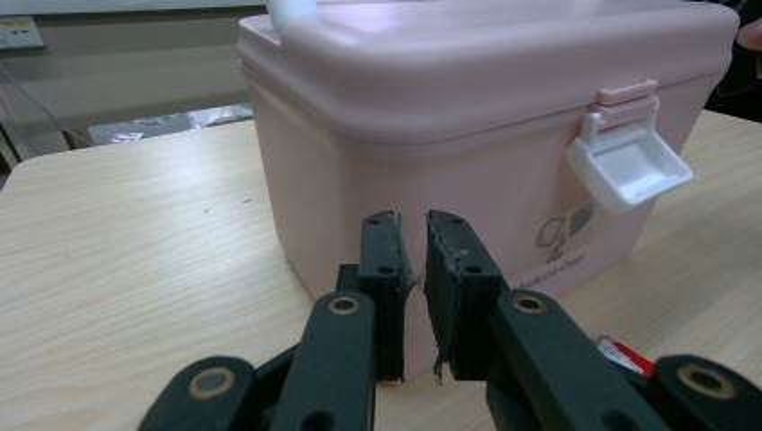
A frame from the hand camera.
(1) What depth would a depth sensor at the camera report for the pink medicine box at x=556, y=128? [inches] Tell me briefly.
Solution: The depth is 5.9 in.
